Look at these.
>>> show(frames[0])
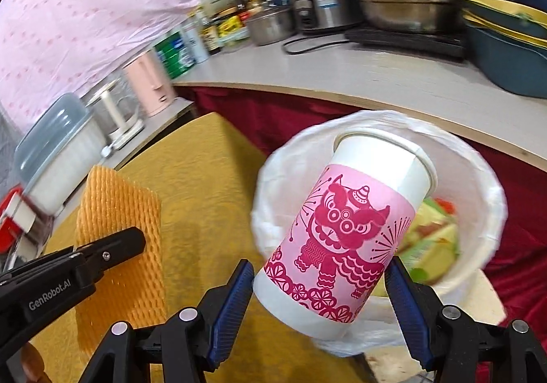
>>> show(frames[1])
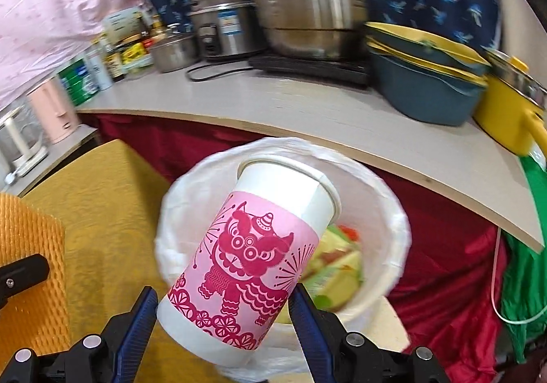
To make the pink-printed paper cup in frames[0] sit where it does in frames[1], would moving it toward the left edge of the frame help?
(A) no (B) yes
(B) yes
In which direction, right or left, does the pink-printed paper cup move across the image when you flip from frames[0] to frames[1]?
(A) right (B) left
(B) left
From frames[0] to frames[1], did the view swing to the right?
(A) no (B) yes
(B) yes
